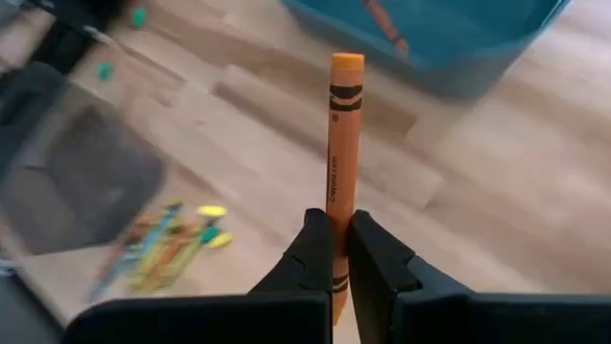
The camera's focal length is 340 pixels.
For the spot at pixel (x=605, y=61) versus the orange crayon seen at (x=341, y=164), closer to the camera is the orange crayon seen at (x=341, y=164).
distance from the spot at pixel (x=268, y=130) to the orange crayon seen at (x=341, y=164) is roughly 296 mm
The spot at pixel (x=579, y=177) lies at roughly 285 mm from the camera.
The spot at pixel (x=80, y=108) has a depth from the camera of 463 mm.
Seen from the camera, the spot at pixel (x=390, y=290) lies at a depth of 61 mm.
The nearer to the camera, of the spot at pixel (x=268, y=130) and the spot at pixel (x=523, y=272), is the spot at pixel (x=523, y=272).
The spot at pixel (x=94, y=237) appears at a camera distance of 412 mm.
